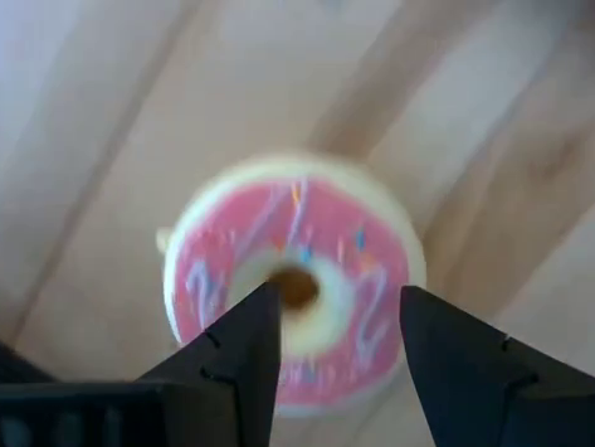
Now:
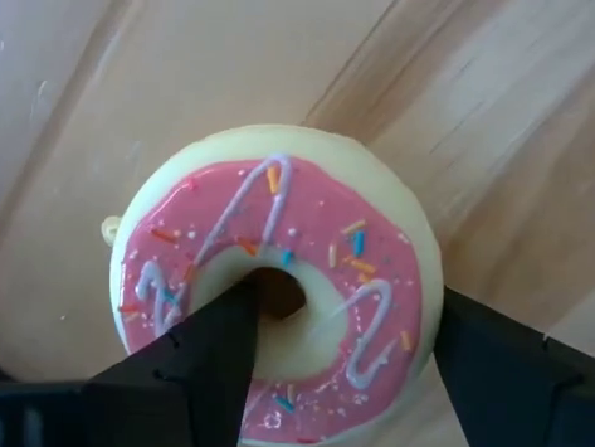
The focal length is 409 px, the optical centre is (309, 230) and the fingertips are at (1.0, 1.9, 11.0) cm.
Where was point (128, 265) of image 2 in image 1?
[180, 266]
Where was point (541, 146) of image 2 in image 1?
[482, 164]
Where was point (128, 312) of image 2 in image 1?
[179, 303]
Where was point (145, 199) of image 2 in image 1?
[193, 214]
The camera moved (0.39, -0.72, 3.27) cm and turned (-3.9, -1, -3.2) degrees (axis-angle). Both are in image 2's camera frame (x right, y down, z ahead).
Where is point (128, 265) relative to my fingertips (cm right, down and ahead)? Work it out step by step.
In image 1: (180, 266)
Lens distortion: small
Without the rotation = (180, 266) rotated by (3.9, 1, 3.2) degrees = (187, 231)
Disparity in x = 187 - 128 = 59 px
Pixels from centre = 187 - 309 = -122 px
Depth = (focal length * move right - pixels from centre * move ahead) / disparity = (409 * 0.39 - (-122) * 3.27) / 59 = (159.51 - (-398.94)) / 59 = 558.45 / 59 = 9.5 cm
Right of the camera = (x - centre x) * depth / focal length = (128 - 309) * 9.5 / 409 = -4.2 cm
Down from the camera = (y - centre y) * depth / focal length = (265 - 230) * 9.5 / 409 = 0.8 cm
Offset = (right, down, depth) - fingertips = (-4.2, 0.8, 9.5) - (1.0, 1.9, 11.0) = (-5.2, -1.1, -1.5) cm
Between the fingers? no
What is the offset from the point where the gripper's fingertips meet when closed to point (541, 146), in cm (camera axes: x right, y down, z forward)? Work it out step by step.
In image 1: (482, 164)
Lens distortion: small
Without the rotation = (482, 164) rotated by (3.9, 1, 3.2) degrees = (497, 145)
Disparity in x = 497 - 541 = -44 px
Pixels from centre = 497 - 309 = 188 px
Depth = (focal length * move right - pixels from centre * move ahead) / disparity = (409 * 0.39 - 188 * 3.27) / (-44) = (159.51 - 614.76) / (-44) = -455.25 / (-44) = 10.3 cm
Right of the camera = (x - centre x) * depth / focal length = (541 - 309) * 10.3 / 409 = 5.8 cm
Down from the camera = (y - centre y) * depth / focal length = (146 - 230) * 10.3 / 409 = -2.1 cm
Offset = (right, down, depth) - fingertips = (5.8, -2.1, 10.3) - (1.0, 1.9, 11.0) = (4.8, -4.0, -0.7) cm
Between the fingers? no
